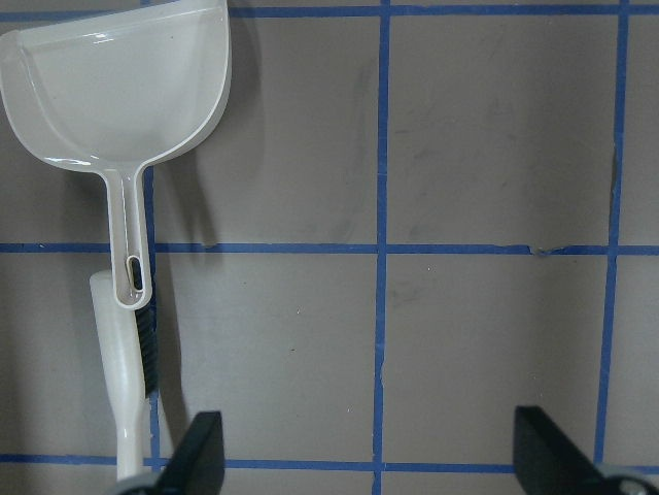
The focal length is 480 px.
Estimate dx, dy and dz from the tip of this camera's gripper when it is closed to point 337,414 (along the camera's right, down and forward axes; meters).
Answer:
(-0.006, 0.119, 0.353)

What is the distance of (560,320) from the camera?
49.6 cm

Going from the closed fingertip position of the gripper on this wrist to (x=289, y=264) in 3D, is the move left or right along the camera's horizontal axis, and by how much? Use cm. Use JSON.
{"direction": "left", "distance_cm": 5.5}

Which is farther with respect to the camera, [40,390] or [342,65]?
[40,390]

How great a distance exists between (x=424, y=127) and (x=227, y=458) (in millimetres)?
410

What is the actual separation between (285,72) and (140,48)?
14.8cm

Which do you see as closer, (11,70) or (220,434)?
(220,434)

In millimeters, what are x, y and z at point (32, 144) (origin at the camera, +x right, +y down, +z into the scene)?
(-274, -96, 438)

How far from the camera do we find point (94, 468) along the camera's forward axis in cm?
52.8

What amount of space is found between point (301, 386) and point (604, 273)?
13.26 inches

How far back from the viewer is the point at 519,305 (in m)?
0.496

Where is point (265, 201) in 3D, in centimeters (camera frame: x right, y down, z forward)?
(-6.8, -4.9, 49.5)

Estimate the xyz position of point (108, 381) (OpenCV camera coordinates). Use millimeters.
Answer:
(-214, 127, 459)

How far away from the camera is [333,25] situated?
0.477 meters

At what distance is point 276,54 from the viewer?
48.2 cm

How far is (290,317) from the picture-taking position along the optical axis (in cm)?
50.5

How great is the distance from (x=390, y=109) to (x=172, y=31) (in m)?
0.232

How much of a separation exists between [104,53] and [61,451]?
1.412 feet

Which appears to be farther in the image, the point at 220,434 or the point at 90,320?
the point at 90,320

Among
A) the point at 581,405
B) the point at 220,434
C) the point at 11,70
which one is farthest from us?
the point at 581,405

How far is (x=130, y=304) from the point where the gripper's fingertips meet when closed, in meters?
0.313

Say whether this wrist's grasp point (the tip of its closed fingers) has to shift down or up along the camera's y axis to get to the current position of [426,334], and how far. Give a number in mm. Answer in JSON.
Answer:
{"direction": "down", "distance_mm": 32}

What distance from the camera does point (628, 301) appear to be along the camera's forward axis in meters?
0.492

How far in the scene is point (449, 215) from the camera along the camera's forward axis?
49.0 cm

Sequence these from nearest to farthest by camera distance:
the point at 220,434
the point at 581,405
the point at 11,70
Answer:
the point at 220,434
the point at 11,70
the point at 581,405

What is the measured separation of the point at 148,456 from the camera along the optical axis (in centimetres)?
52.4

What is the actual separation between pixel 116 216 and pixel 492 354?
393 millimetres
